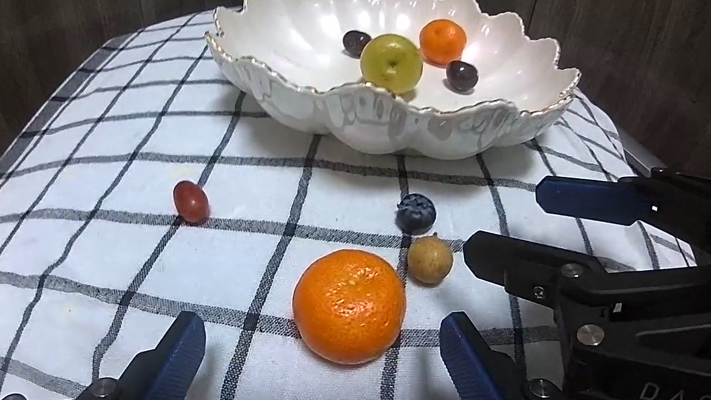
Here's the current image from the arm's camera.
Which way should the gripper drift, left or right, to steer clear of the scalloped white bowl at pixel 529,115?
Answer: Left
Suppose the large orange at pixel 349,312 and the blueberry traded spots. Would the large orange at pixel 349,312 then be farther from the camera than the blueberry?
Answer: Yes
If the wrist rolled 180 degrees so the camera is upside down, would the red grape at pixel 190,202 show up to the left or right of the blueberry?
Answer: Right
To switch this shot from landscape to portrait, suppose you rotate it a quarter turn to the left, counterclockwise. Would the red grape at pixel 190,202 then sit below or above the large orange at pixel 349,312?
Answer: Below
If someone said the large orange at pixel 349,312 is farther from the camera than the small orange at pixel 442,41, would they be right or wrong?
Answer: Wrong
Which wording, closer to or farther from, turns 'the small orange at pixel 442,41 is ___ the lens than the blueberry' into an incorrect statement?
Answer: Closer to
